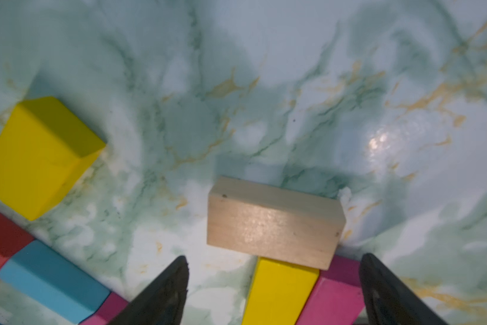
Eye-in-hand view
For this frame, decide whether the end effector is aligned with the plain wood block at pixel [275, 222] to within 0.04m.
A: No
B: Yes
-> B
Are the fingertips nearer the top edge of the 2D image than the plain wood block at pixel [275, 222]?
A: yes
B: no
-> B
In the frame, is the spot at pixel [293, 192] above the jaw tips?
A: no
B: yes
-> B
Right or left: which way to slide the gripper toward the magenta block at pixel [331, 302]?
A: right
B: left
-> A
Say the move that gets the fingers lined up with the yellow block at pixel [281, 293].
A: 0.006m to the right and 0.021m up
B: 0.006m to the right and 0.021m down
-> B
